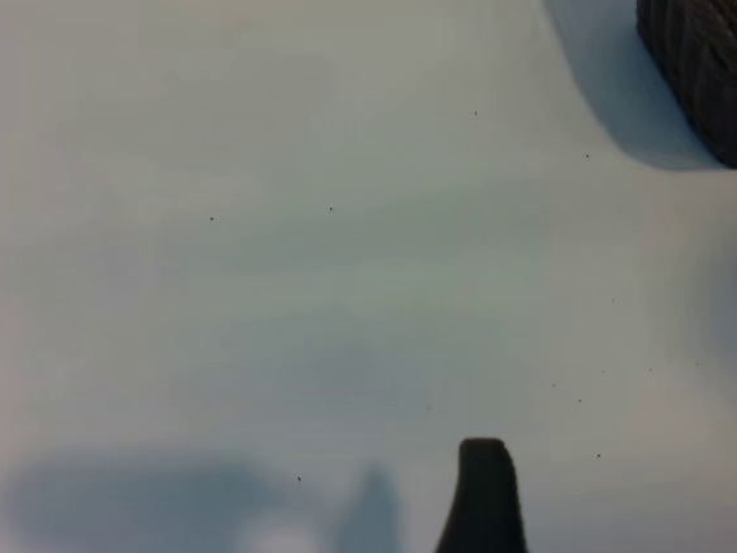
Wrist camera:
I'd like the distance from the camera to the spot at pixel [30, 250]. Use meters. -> approximately 0.331 m
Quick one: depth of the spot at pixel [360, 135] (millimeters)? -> approximately 367 mm
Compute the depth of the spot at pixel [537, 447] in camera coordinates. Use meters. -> approximately 0.286 m
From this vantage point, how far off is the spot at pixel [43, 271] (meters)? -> approximately 0.326 m
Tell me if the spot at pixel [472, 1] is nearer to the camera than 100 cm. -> yes
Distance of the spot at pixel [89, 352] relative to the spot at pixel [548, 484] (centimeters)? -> approximately 20.9 cm
